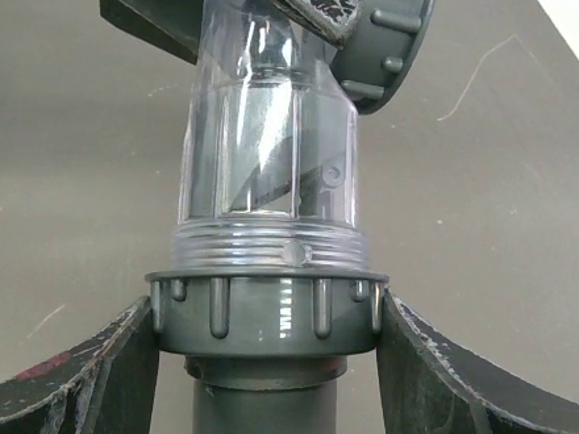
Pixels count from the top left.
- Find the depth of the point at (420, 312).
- 15.0 in
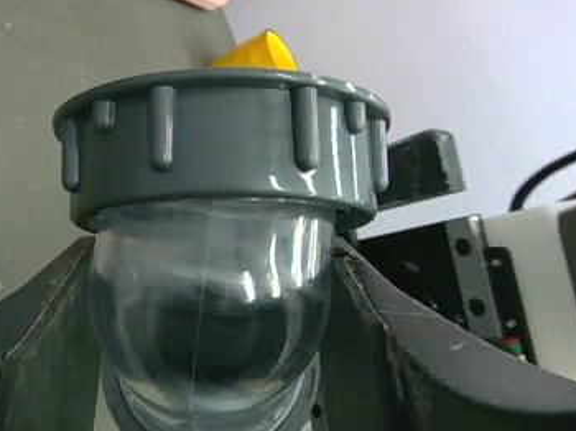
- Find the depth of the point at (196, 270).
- 4.3 in
